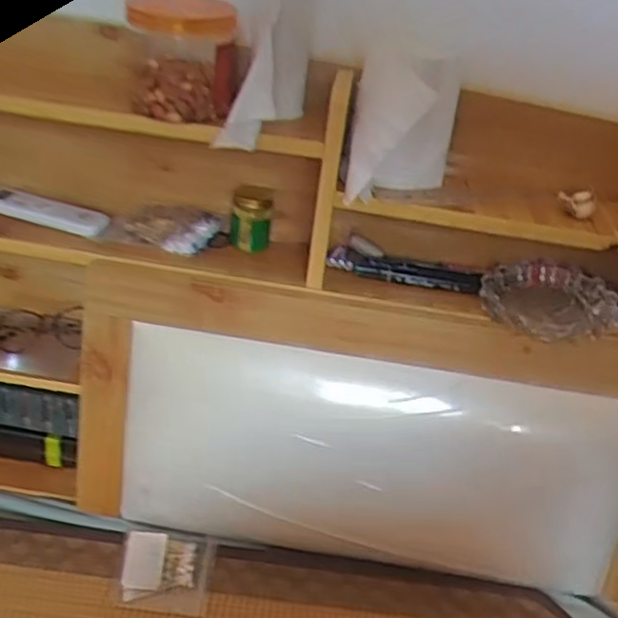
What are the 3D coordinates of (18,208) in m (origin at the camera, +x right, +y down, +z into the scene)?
(-0.310, -0.108, 0.750)

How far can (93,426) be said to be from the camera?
76.3 cm

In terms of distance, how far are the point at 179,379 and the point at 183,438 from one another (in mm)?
65

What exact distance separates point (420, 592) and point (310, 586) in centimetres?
12.0

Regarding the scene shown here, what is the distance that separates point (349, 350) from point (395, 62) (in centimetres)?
27.9

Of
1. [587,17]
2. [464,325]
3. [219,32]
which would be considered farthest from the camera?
[464,325]

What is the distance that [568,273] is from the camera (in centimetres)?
74.4

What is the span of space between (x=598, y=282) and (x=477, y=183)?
159 millimetres

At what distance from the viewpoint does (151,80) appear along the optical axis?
63.4cm

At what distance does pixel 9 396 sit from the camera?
0.81 meters

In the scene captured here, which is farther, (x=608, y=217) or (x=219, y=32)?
(x=608, y=217)

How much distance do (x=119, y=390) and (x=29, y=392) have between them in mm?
132

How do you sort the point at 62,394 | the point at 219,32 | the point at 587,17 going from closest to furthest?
1. the point at 587,17
2. the point at 219,32
3. the point at 62,394

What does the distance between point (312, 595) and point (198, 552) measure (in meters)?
0.13

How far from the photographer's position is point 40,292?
83.7 centimetres

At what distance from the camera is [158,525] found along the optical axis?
79.4 cm

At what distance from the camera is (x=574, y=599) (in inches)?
31.00

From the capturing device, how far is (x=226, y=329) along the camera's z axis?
2.326ft

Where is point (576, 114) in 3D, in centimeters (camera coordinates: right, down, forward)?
(26.5, -19.2, 68.8)

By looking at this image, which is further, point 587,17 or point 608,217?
point 608,217

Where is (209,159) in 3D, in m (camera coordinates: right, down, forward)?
(-0.104, -0.156, 0.731)

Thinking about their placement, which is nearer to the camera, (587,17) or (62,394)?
(587,17)

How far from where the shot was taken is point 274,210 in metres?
0.75
